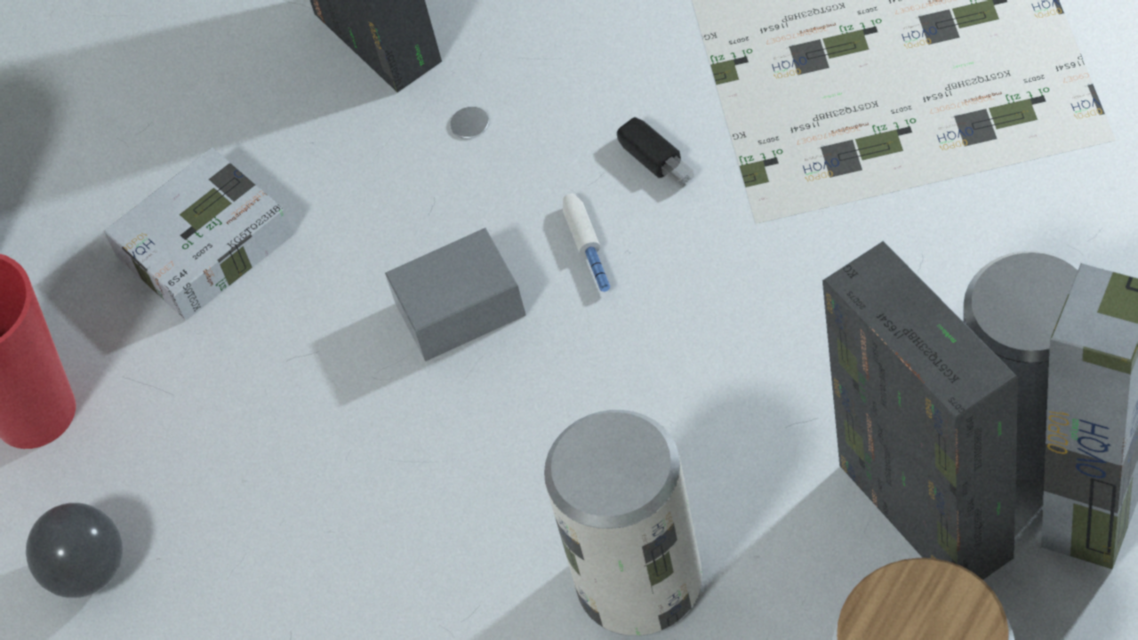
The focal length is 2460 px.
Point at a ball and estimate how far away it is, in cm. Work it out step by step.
Position in the image: (74, 550)
Edge pixels: (26, 550), (122, 550)
Span in the image = 122 − 26 = 96 px
Physical span ≈ 5.0 cm
Distance from the camera = focal length × physical span / span in the image = 2460 × 5.0 / 96 = 128.1 cm
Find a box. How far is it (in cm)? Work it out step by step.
Position in the image: (199, 233)
Edge pixels: (141, 278), (257, 186)
Span in the image = √((257 − 141)² + (278 − 186)²) = 148 px
Physical span ≈ 8.6 cm
Distance from the camera = focal length × physical span / span in the image = 2460 × 8.6 / 148 = 142.9 cm
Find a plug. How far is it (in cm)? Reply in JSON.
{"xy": [584, 237], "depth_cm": 139.4}
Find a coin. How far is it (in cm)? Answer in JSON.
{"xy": [469, 123], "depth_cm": 146.6}
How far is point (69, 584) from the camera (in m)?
1.289
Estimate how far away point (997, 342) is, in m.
1.188
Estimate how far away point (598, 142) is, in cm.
144.7
